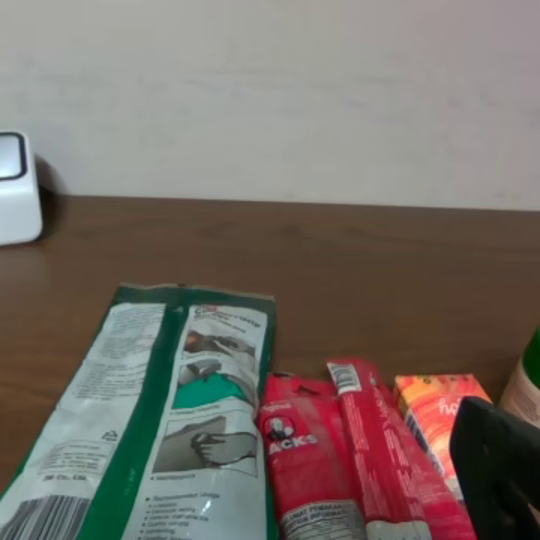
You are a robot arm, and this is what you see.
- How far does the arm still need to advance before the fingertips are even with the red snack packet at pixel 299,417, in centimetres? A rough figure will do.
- 15 centimetres.
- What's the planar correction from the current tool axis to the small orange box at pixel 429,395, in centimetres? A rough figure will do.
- 14 centimetres to the right; 12 centimetres down.
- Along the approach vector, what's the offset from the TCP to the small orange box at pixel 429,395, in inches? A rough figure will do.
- 7 inches.
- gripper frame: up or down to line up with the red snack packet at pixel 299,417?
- Down.
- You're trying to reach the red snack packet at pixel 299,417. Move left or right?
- Right.
